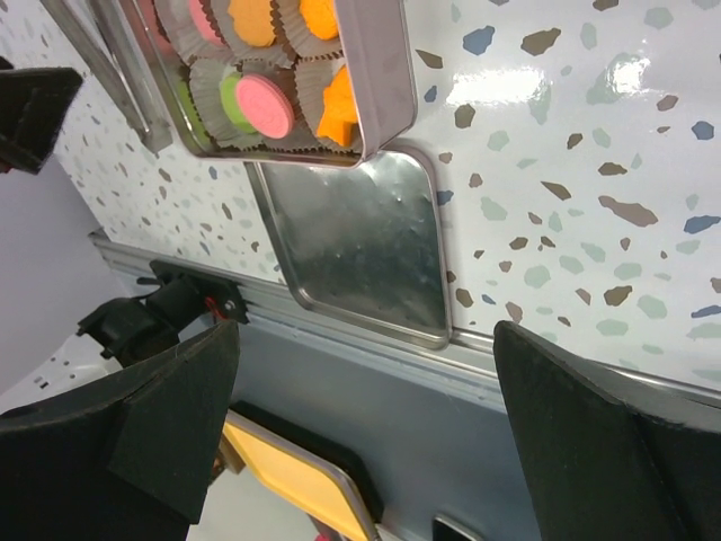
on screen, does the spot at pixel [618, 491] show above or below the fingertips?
below
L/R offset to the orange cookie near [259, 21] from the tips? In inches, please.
left by 2.7 inches
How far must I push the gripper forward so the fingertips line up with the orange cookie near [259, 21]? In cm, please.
21.6 centimeters
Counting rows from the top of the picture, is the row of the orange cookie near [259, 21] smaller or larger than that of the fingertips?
smaller
